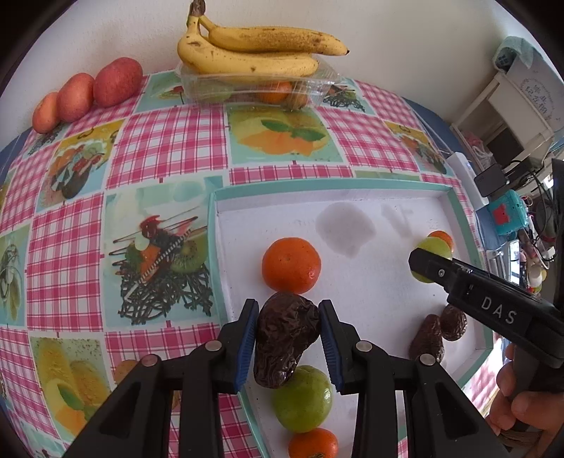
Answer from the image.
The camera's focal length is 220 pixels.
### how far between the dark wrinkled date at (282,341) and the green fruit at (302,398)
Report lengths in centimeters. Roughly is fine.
Approximately 4cm

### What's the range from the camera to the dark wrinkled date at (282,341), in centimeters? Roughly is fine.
Approximately 10cm

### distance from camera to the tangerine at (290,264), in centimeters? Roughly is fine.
Approximately 13cm

